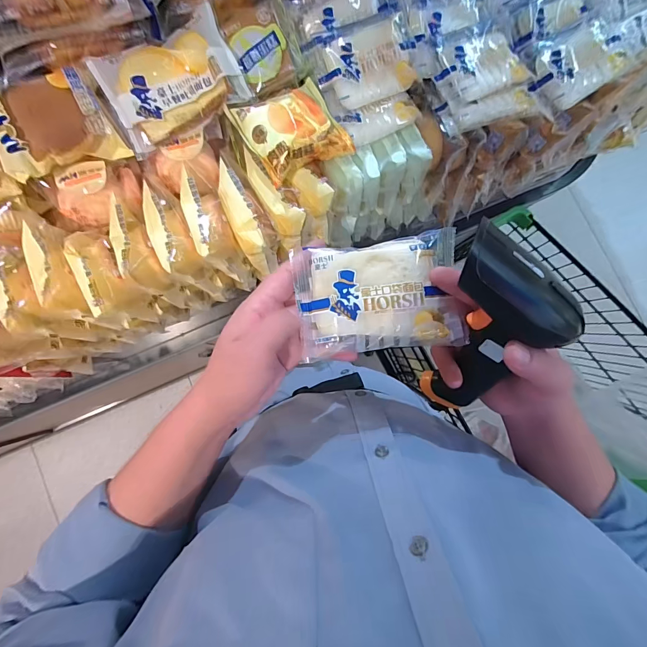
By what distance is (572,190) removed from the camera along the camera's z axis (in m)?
1.449

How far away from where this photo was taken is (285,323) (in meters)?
0.272

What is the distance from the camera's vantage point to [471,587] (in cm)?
20.6

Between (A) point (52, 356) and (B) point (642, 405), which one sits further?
(B) point (642, 405)

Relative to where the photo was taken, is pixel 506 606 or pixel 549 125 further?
pixel 549 125

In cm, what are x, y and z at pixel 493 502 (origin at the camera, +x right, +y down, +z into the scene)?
(12.4, 13.0, 27.0)

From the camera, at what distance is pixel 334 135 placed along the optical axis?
38.4 cm

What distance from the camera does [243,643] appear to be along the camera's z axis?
0.181 m

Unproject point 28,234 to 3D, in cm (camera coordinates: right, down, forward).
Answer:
(-31.4, -9.6, 37.9)

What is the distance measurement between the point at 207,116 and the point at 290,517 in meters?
0.396

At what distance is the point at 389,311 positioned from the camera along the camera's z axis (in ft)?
0.889

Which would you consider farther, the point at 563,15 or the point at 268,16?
the point at 563,15

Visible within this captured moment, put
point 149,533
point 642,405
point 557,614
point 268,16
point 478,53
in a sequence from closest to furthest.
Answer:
point 557,614, point 149,533, point 268,16, point 478,53, point 642,405

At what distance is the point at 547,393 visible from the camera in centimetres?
27.5

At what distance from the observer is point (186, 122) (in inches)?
14.81

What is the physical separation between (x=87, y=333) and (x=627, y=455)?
1.070m

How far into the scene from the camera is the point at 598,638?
0.625ft

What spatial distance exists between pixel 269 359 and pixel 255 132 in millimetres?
253

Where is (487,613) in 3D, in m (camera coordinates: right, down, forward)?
(0.085, 0.150, 0.194)

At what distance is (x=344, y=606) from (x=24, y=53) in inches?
21.37

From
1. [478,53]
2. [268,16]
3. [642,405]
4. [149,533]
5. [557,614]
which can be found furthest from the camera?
[642,405]

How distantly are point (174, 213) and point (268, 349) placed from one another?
22.8 centimetres

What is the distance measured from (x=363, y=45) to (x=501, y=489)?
17.94 inches
